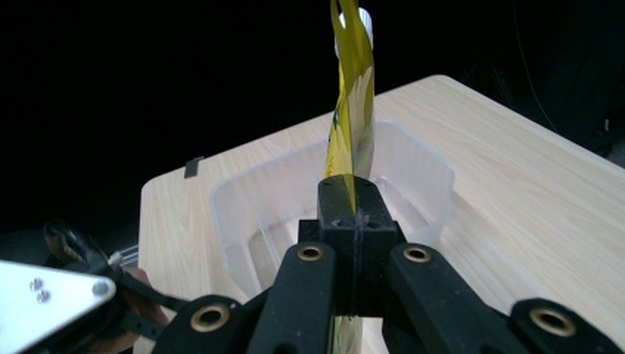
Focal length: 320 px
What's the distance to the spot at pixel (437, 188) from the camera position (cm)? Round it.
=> Somewhere near 35 centimeters.
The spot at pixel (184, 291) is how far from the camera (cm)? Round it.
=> I'd say 38 centimeters.
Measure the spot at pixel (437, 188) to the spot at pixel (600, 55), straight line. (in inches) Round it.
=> 46 inches
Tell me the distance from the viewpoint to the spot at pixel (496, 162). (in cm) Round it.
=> Estimated at 43 centimeters.
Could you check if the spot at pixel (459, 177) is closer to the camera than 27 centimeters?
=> No.
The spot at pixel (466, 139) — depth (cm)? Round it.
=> I'd estimate 48 centimeters.
